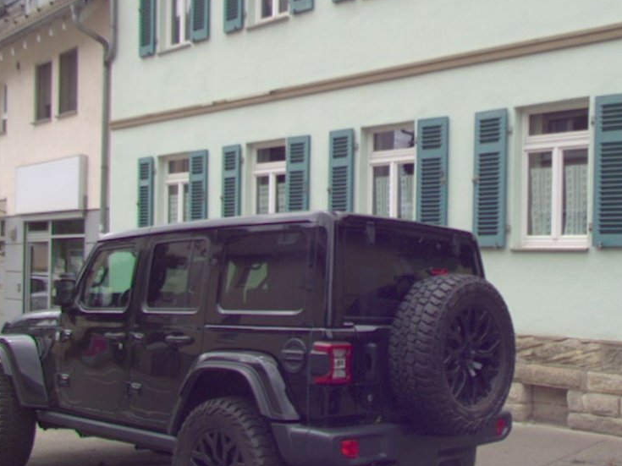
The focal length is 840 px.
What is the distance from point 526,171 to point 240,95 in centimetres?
472

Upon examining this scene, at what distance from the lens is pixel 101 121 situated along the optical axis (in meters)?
14.4

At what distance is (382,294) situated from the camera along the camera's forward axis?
15.3ft

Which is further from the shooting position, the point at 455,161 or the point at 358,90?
the point at 358,90

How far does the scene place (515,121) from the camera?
28.0 feet

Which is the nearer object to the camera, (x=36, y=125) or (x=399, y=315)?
(x=399, y=315)

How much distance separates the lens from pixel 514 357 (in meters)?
4.71

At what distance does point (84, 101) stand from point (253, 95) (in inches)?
190

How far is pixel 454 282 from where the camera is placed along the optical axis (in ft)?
14.5

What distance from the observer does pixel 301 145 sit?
10815 mm

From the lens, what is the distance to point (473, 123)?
890 centimetres

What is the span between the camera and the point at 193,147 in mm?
12596

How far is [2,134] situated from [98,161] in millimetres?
5302

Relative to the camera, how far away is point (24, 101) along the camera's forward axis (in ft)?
56.8

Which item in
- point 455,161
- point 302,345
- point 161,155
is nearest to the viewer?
point 302,345

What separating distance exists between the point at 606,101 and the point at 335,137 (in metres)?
3.55

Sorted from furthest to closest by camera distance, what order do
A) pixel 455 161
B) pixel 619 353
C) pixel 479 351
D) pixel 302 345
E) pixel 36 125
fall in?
pixel 36 125 → pixel 455 161 → pixel 619 353 → pixel 479 351 → pixel 302 345

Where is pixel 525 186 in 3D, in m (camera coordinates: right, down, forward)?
(2.20, -0.46, 8.50)

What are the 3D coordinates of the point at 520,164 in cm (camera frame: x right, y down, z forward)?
(216, -69, 855)

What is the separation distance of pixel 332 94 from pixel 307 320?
21.2 ft

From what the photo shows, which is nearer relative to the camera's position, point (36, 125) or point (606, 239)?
point (606, 239)

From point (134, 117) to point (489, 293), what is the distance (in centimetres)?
1016

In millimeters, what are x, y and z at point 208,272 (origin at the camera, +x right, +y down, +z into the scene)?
(-614, 237, 5207)
